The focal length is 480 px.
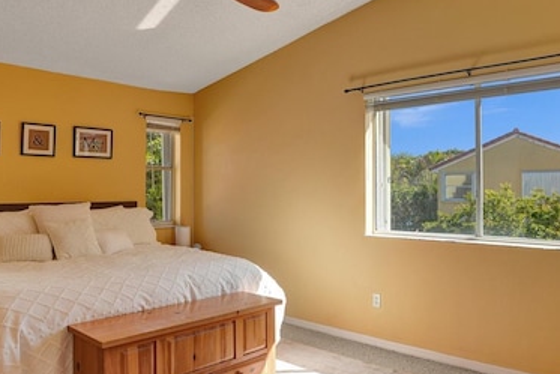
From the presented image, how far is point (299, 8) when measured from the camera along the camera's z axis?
13.0ft

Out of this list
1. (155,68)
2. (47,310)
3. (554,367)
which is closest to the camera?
(47,310)

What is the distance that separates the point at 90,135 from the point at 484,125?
3.58 metres

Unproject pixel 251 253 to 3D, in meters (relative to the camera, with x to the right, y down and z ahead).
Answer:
(-0.30, 0.69, 4.95)

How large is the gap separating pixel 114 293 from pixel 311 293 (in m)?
2.20

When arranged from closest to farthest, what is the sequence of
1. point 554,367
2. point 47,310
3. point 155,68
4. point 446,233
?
1. point 47,310
2. point 554,367
3. point 446,233
4. point 155,68

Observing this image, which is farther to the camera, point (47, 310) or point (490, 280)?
point (490, 280)

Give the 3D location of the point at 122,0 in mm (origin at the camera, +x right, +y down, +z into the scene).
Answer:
(-1150, -1351, 3469)

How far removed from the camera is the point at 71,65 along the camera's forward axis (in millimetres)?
4379

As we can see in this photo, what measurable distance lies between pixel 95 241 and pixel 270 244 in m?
1.70

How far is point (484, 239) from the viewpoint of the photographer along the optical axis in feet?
11.4

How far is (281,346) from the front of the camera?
386 centimetres

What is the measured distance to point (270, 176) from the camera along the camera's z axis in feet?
15.6

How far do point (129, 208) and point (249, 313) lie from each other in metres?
2.50

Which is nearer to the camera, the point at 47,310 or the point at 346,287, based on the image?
the point at 47,310

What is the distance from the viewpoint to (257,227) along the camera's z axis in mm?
4892

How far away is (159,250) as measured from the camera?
158 inches

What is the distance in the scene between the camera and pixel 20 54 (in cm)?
403

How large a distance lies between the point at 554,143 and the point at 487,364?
62.2 inches

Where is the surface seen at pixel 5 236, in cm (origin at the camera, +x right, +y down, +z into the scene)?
(-207, 38, 352)

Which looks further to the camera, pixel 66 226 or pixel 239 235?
pixel 239 235

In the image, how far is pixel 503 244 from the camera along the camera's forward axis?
333cm

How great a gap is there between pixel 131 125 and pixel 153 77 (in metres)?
0.56
